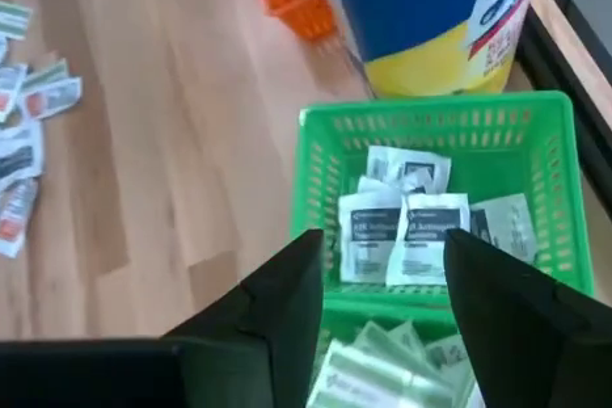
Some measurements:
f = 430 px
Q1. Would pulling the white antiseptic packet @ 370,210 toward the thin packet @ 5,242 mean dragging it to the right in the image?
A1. No.

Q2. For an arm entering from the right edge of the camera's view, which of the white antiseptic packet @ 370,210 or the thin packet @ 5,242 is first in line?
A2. The white antiseptic packet.

